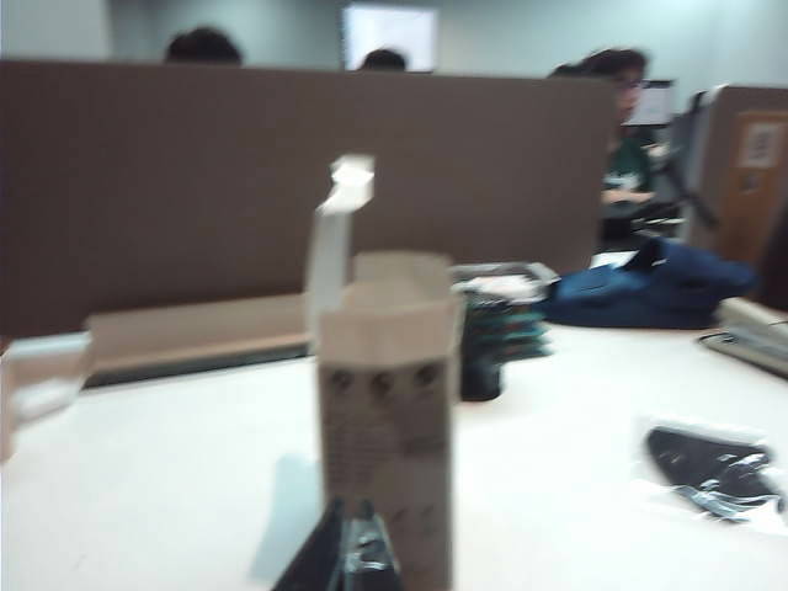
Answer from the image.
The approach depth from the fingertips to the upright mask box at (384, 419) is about 170 millimeters.
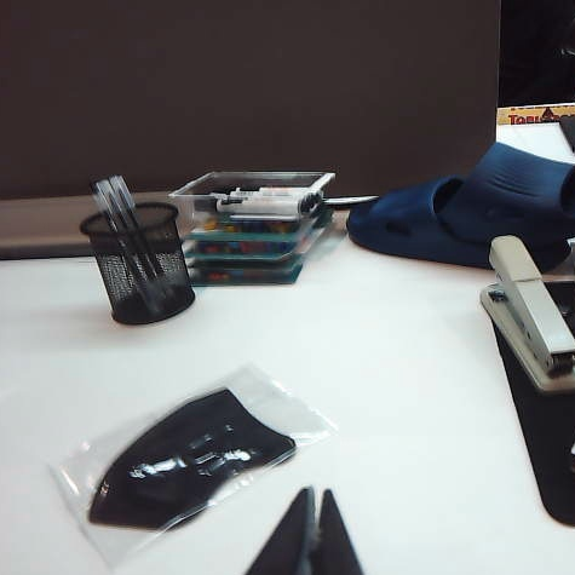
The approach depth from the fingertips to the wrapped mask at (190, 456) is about 195 millimeters.
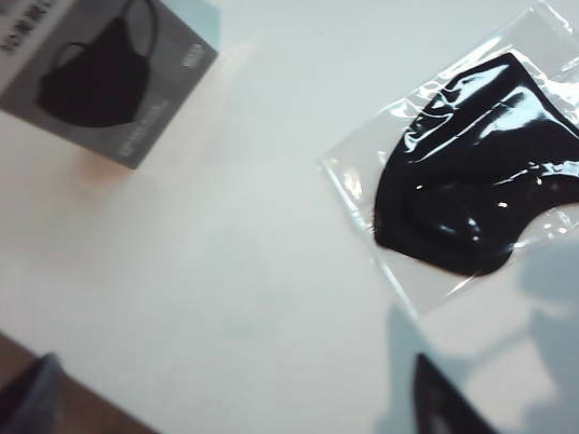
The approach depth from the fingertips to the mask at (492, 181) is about 165 millimeters.
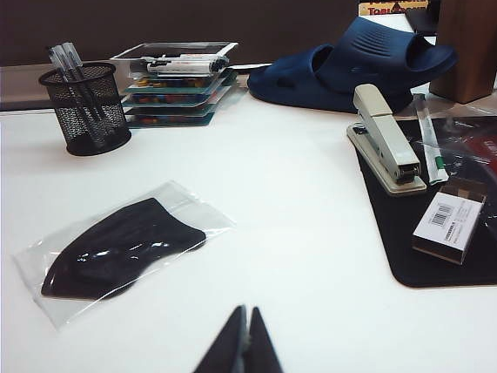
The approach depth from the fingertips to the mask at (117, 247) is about 193 millimeters.
